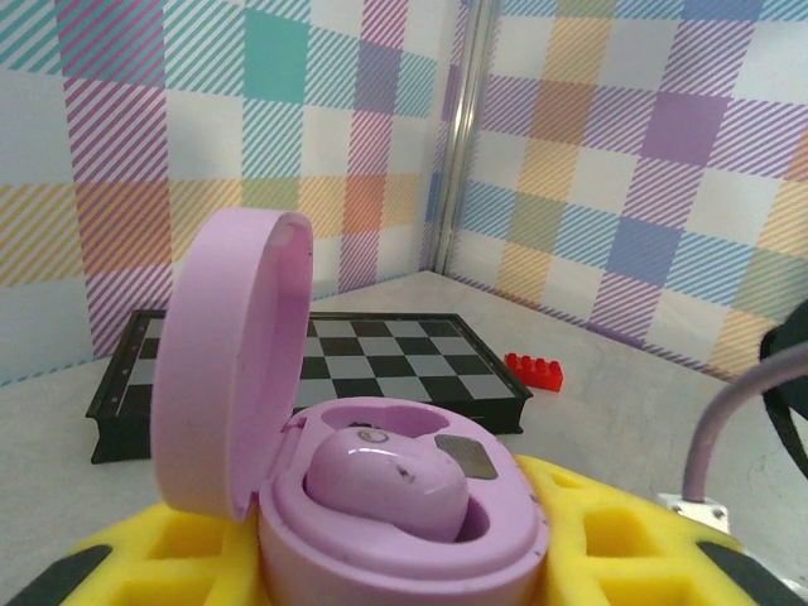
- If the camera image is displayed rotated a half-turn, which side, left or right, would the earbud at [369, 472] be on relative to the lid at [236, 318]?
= left
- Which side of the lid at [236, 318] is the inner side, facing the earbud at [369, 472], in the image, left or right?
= right
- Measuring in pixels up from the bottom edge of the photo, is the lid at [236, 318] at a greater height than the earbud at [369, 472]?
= yes
